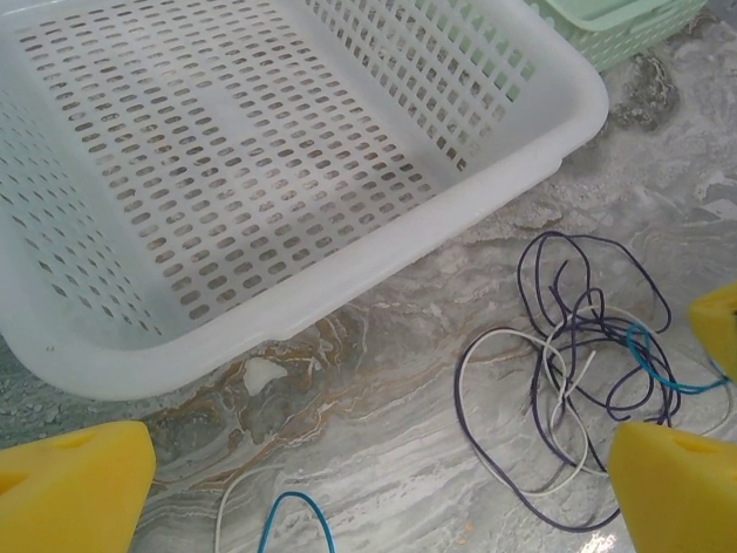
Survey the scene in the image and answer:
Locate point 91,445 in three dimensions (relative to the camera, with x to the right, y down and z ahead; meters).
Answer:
(-0.048, 0.029, 0.079)

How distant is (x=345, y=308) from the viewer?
26.2cm

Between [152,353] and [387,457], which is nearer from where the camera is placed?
[152,353]

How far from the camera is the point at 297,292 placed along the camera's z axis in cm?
14.7

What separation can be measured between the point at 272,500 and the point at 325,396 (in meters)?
0.054

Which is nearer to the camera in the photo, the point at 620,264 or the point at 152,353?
the point at 152,353

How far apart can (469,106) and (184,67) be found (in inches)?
7.65

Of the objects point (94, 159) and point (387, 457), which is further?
point (94, 159)

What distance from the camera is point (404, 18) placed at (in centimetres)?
28.6

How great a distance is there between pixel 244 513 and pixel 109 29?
12.70 inches

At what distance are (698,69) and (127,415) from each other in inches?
21.24

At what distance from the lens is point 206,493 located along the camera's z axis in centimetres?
21.1

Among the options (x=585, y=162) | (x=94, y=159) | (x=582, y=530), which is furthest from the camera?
(x=585, y=162)

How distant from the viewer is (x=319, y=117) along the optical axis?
1.021ft

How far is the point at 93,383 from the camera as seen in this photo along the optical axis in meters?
0.125

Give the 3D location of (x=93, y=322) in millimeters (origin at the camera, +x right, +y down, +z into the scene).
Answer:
(-92, 15, 153)

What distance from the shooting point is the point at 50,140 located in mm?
260

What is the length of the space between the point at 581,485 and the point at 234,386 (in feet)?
0.618

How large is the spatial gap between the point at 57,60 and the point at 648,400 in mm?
425

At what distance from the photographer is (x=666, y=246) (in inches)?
12.66

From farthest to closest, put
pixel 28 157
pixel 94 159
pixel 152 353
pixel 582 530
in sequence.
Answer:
pixel 94 159, pixel 582 530, pixel 28 157, pixel 152 353

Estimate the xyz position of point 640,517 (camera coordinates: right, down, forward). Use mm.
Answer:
(51, 45, 84)

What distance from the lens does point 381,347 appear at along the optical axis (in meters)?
0.255
